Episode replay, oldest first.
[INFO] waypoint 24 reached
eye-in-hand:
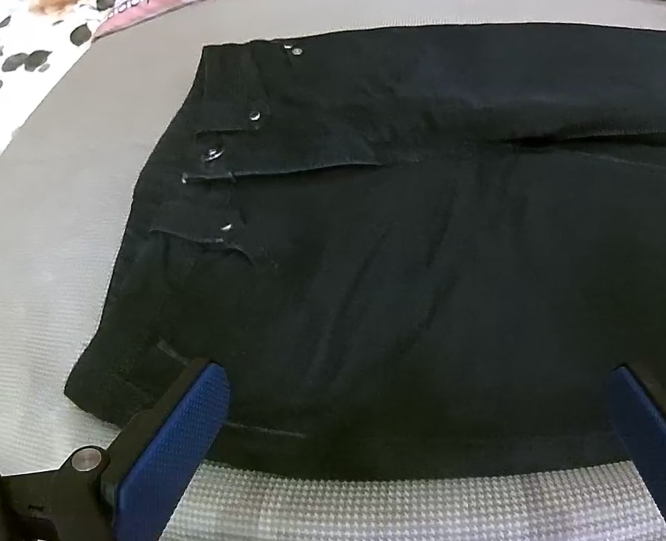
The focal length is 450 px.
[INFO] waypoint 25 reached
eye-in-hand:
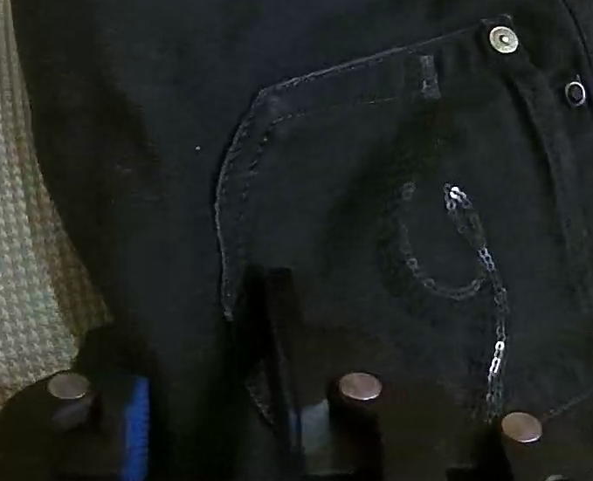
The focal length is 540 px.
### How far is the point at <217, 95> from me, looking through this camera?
Approximately 12.3 centimetres.

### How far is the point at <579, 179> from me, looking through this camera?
Looks like 16.4 centimetres.

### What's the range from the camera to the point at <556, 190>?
Maybe 16.0 centimetres.

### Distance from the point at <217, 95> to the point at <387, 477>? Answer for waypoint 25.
Roughly 9.2 centimetres.

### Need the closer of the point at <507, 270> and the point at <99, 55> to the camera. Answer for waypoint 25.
I'd say the point at <99, 55>.

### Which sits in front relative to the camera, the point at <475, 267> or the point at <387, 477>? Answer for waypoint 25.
That would be the point at <387, 477>.

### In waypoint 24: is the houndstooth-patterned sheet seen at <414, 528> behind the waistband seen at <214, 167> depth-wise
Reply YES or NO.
NO

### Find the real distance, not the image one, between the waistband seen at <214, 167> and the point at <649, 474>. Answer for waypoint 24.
~29.2 centimetres

